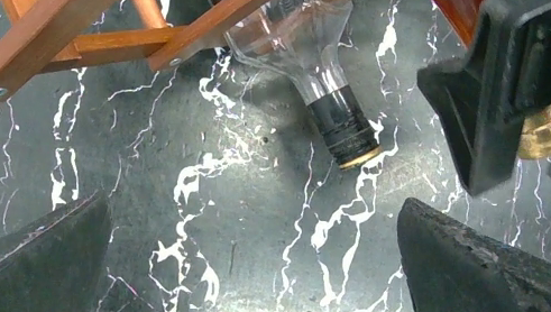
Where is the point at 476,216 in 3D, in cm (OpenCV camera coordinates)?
(16.0, 4.8, 39.3)

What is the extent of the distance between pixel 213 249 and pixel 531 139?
21.8cm

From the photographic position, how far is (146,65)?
1.169 feet

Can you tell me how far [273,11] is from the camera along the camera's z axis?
27.7cm

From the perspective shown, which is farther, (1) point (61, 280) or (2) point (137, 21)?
(2) point (137, 21)

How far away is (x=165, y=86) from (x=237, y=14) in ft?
0.424

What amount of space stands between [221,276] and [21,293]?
0.270 metres

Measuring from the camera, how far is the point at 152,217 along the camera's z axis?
0.350 metres

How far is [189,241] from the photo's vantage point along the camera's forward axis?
1.158 ft

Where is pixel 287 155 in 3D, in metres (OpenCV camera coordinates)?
(0.009, -0.001, 0.370)

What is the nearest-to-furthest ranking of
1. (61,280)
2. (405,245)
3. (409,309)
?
(61,280)
(405,245)
(409,309)

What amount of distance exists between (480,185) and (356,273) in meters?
0.172

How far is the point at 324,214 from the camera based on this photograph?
0.372 metres

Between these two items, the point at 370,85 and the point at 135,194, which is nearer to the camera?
the point at 135,194

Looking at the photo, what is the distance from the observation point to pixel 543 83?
17.5cm

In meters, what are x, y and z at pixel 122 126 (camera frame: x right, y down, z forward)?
(-0.112, -0.022, 0.351)

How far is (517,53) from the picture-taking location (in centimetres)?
16.1

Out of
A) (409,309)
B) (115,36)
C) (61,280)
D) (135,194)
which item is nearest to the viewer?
(61,280)

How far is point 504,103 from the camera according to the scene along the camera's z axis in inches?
7.06

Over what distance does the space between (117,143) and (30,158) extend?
2.40 inches

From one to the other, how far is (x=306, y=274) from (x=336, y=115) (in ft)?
0.449

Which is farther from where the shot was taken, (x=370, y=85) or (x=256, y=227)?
(x=370, y=85)

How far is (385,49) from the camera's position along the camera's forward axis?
0.390 meters
